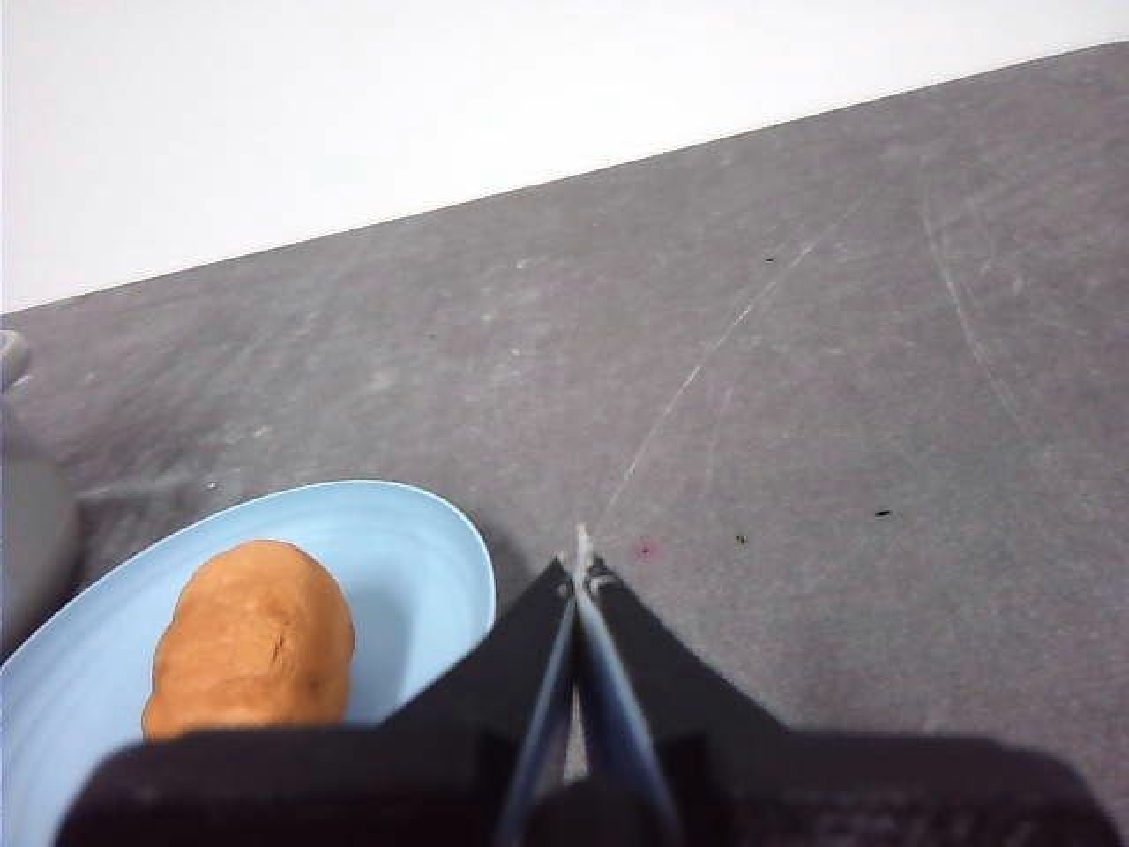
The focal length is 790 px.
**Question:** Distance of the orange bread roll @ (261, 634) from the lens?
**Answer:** about 24cm

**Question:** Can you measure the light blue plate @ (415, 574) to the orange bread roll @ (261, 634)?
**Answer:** about 9cm

